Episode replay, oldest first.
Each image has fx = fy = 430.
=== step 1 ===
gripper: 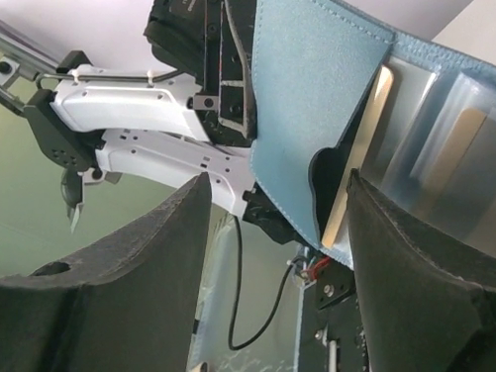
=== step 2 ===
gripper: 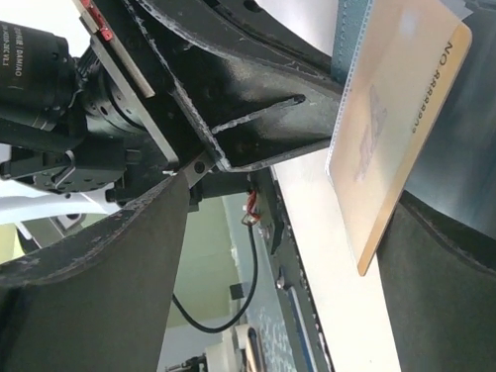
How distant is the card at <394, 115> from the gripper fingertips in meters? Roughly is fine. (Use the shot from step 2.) 0.05m.
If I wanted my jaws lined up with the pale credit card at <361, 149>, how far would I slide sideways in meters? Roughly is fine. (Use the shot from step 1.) Right 0.03m.
